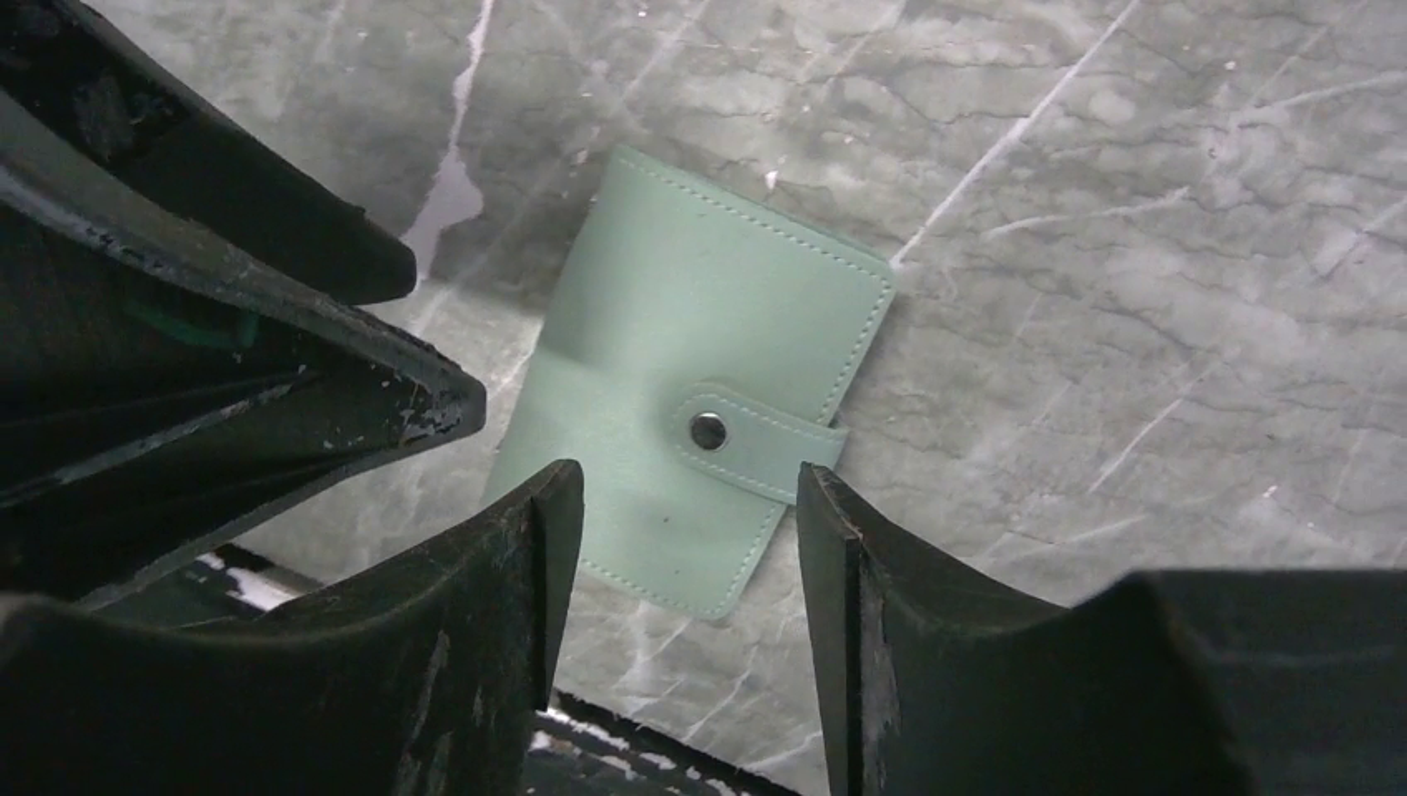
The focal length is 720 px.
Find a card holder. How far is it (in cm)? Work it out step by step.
Position in the image: (715, 314)
Opposite edges: (541, 332), (835, 458)
Size in the image = sqrt((835 - 541)^2 + (458 - 332)^2) = 320 px
Actual size ≈ 8.3 cm
Depth = focal length * actual size / size in the image = 720 * 8.3 / 320 = 18.7 cm
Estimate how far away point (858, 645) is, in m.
0.083
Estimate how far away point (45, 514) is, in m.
0.107
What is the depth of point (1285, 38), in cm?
15.8
